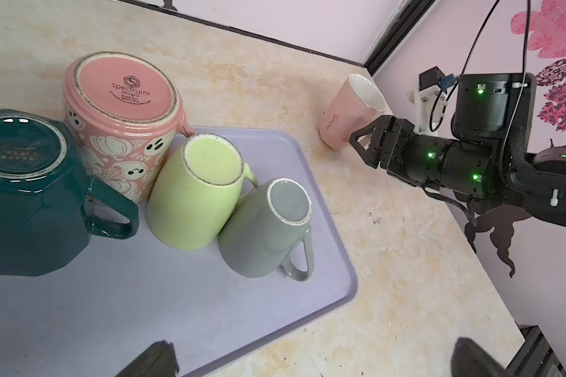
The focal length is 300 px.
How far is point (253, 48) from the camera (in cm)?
58.9
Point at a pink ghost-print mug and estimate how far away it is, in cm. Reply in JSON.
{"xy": [125, 115], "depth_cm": 23.2}
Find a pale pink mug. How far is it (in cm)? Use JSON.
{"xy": [357, 106], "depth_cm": 48.3}
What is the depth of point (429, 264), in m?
0.55
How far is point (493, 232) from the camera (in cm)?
70.3
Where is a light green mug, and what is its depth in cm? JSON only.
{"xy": [200, 180], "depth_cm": 25.5}
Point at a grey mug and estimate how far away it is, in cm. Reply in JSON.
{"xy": [262, 232], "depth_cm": 29.5}
